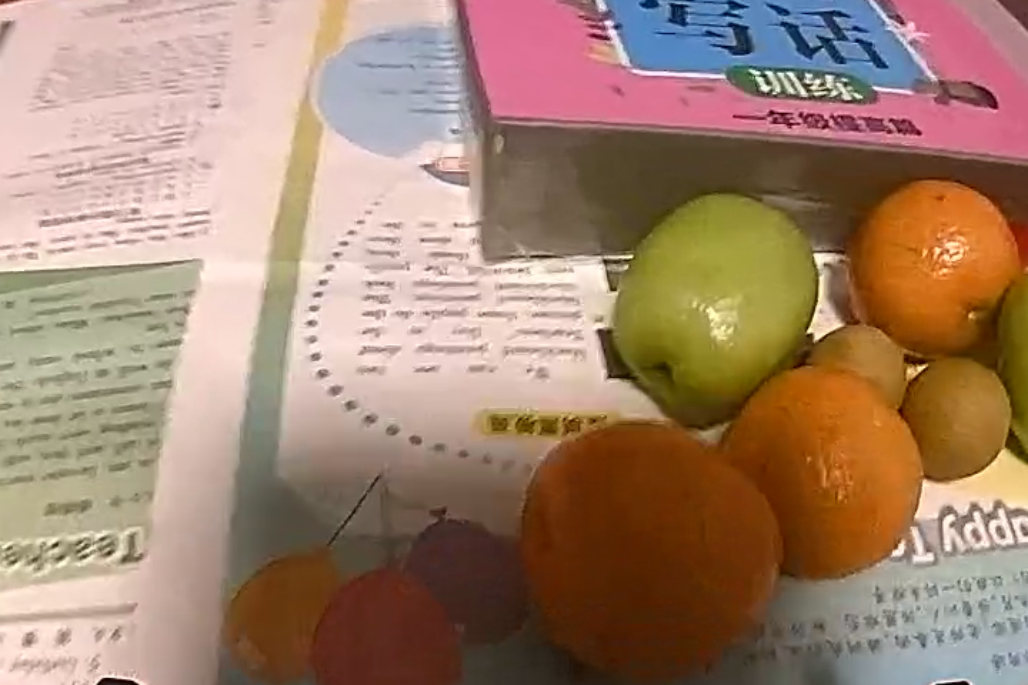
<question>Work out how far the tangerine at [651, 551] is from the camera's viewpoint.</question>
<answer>5.0 inches</answer>
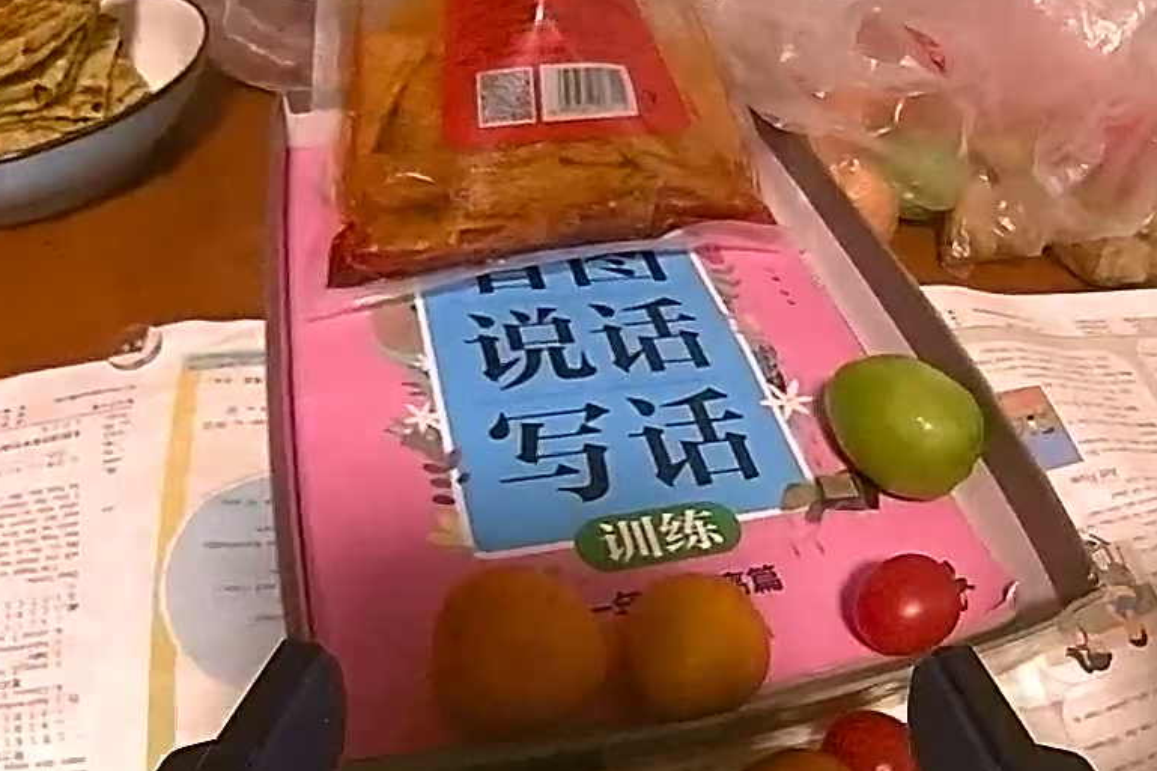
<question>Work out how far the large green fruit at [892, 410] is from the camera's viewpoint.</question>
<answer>11.2 inches</answer>
